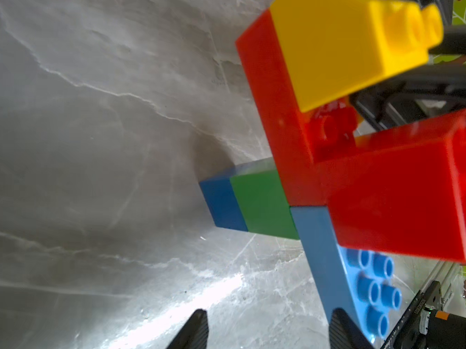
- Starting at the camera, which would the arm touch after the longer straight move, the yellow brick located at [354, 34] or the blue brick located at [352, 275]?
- The blue brick.
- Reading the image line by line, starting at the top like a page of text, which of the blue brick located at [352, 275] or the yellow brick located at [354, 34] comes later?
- The blue brick.
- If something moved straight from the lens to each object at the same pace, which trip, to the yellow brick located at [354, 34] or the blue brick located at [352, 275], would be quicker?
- The yellow brick.
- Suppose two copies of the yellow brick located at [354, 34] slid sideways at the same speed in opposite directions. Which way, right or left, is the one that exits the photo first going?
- Right.
